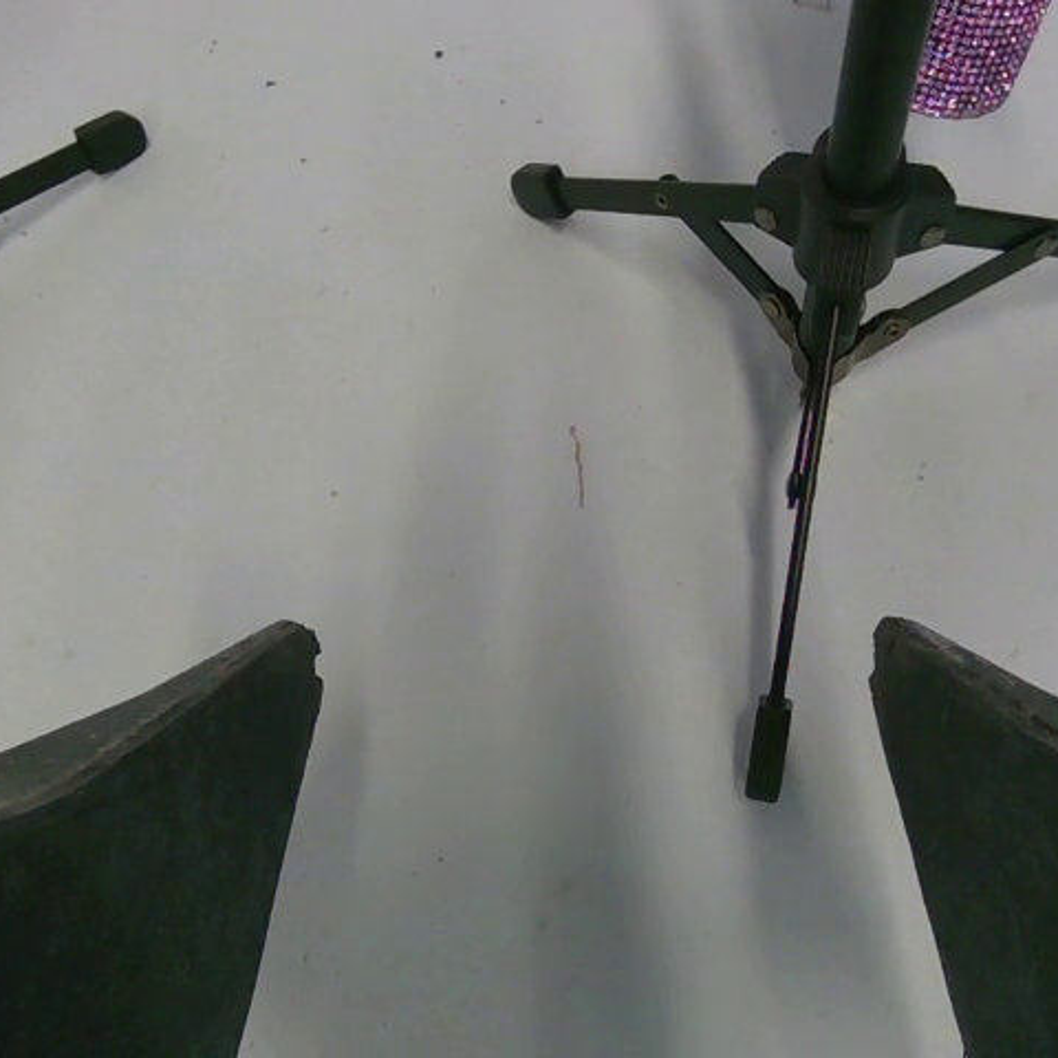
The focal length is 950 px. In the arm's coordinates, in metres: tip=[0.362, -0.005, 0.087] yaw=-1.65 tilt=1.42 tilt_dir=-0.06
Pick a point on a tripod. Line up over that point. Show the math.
Tripod: pixel (858, 208)
Where the gripper would land: (629, 776)
Offset right in the image ~ 0.054 m
Offset up in the image ~ 0.094 m
Image right, in the arm's axes = (cos(yaw), sin(yaw)) = (cos(-1.65), sin(-1.65)) = (-0.079, -0.997)
Image up, in the arm's axes = (-sin(yaw), cos(yaw)) = (0.997, -0.079)
Move = offset right * image right + offset up * image up = 0.054 * (-0.079, -0.997) + 0.094 * (0.997, -0.079) = (0.089, -0.061) m
New position = tip + move = (0.362, -0.005) + (0.089, -0.061) = (0.451, -0.066) m
Length of the move = sqrt(0.089**2 + (-0.061)**2) = 0.108 m
Lined up already (within 0.02 m)? 0.108 >= 0.02, so no
